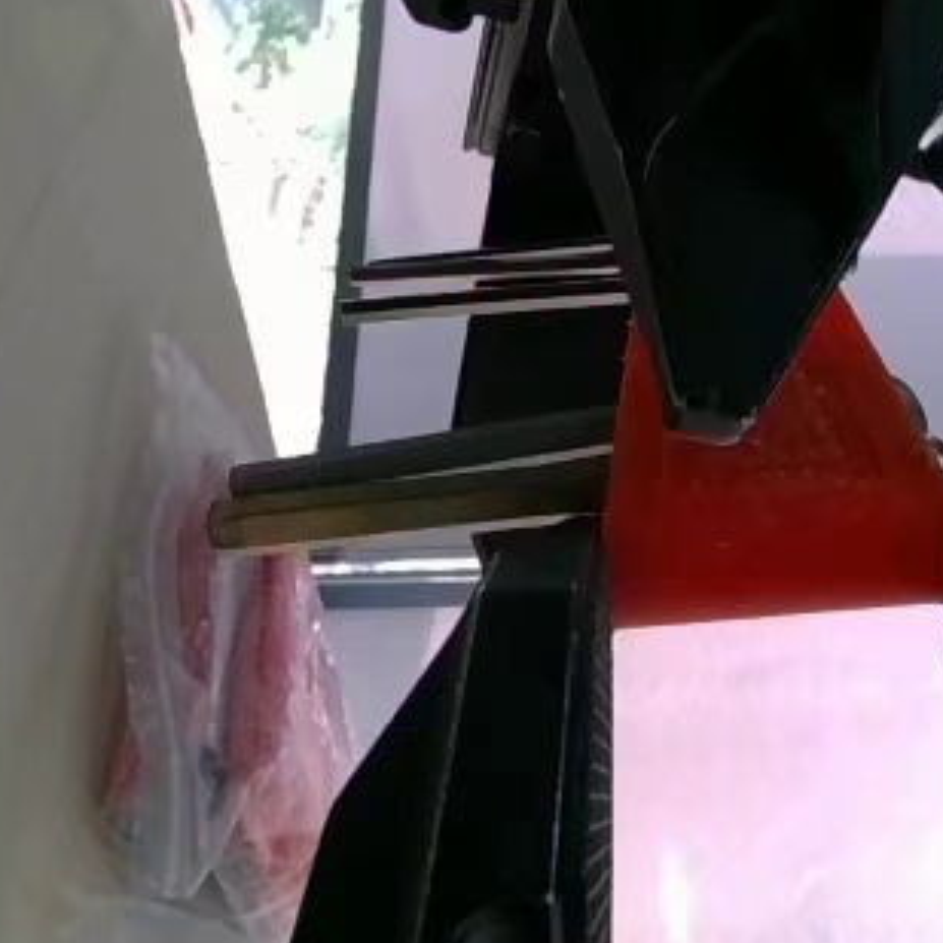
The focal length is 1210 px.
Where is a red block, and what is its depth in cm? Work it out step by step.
Position in the image: (788, 495)
Endpoints: (612, 469), (932, 443)
Span in pixels = sqrt((932 - 612)^2 + (469 - 443)^2) = 321 px
True span ≈ 2.7 cm
Depth = focal length * true span / span in pixels = 1210 * 2.7 / 321 = 10.2 cm
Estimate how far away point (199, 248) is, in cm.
59.9
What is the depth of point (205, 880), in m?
0.47
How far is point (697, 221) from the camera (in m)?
0.07
